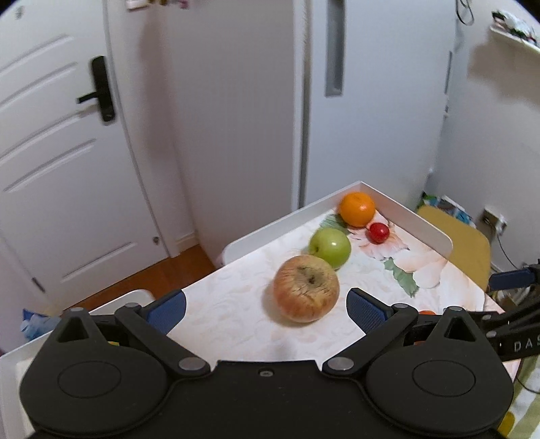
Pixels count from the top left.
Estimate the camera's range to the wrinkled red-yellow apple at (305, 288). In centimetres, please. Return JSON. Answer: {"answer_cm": 23.3}
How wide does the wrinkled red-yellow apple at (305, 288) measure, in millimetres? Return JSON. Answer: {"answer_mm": 68}
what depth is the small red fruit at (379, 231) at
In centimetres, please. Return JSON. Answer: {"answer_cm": 34.4}
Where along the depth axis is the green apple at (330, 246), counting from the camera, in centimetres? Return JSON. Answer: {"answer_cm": 29.5}
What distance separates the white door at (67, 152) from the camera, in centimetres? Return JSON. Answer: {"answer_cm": 72.5}
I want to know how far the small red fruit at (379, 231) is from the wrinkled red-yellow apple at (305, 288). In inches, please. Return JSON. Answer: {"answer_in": 7.0}
